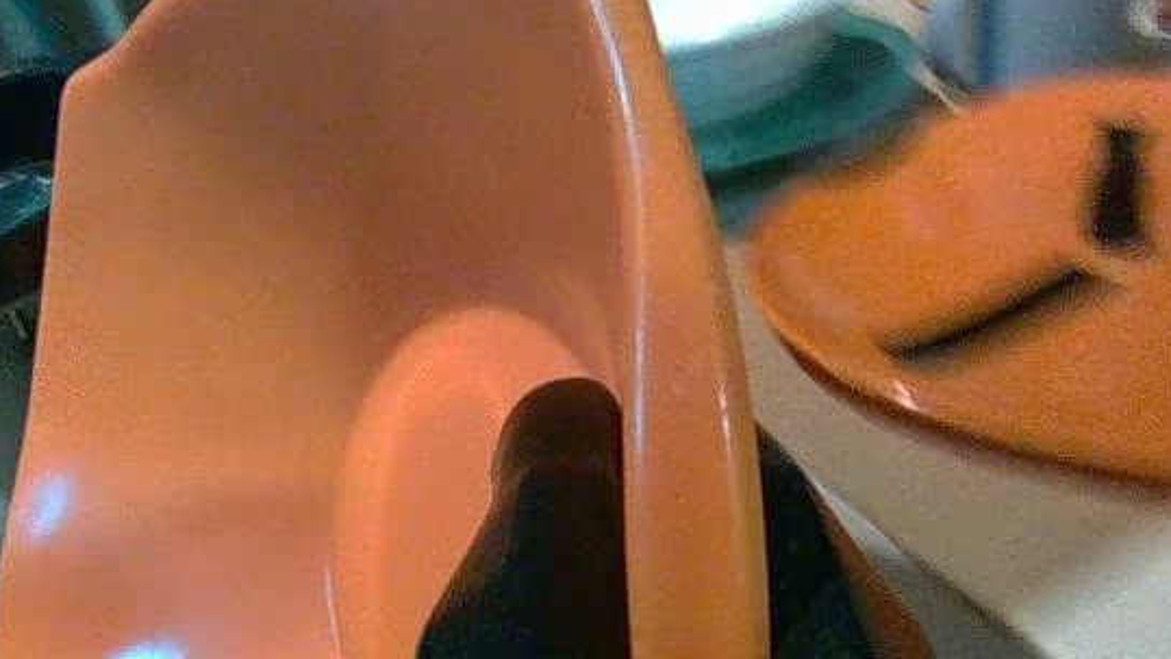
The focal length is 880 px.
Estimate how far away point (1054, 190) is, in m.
0.29
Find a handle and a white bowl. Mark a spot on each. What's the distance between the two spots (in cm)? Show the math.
Handle: at (959, 31), depth ≈ 36.4 cm
White bowl: at (733, 35), depth ≈ 30.0 cm
Difference in the image plane ≈ 10.9 cm
Depth difference = 36.4 − 30.0 = 6.4 cm
Straight-line distance = √(difference in the image plane² + depth difference²) = √(10.9² + 6.4²) = 12.6 cm
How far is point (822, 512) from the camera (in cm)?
6.8
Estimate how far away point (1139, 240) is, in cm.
25.9
